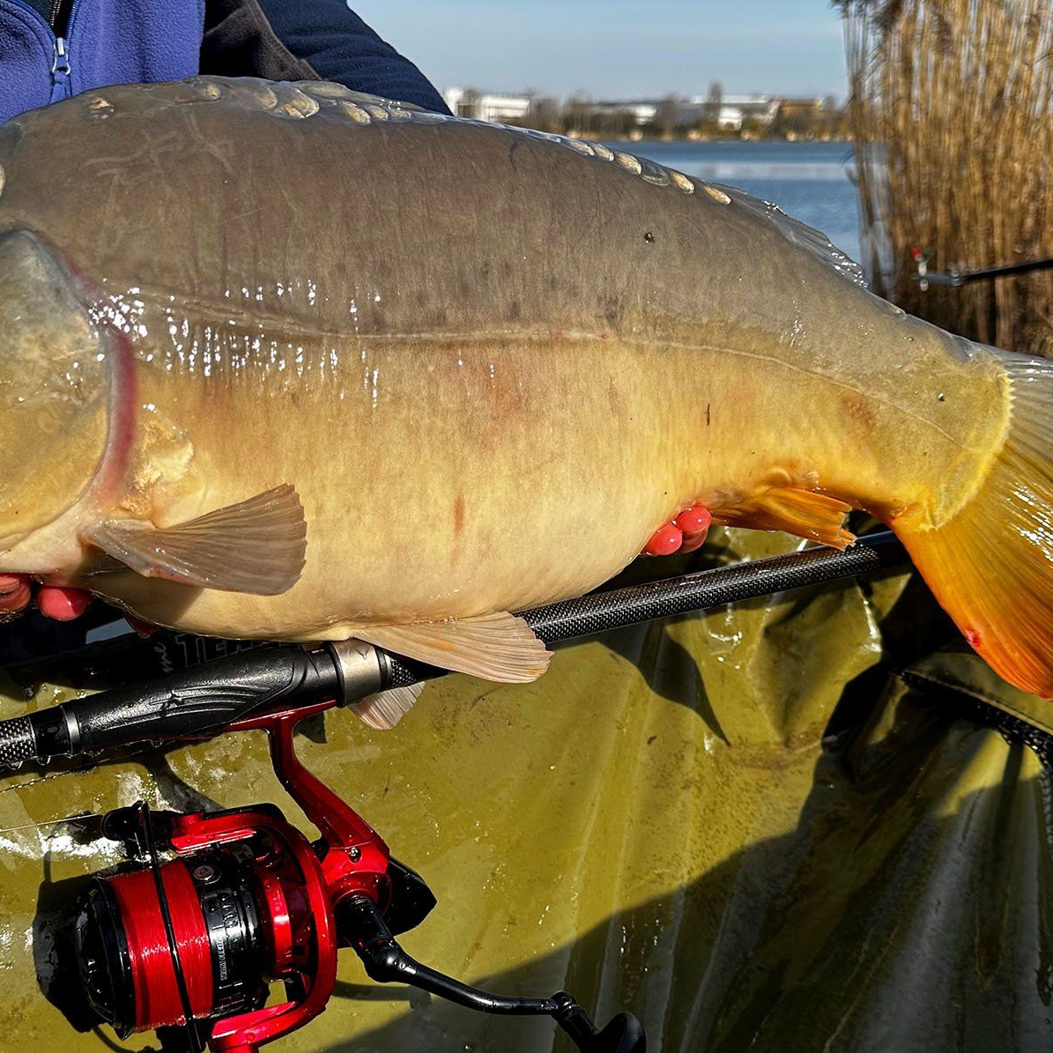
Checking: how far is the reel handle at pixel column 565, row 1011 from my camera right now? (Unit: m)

0.607 m

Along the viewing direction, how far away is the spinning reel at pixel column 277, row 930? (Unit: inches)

23.7 in

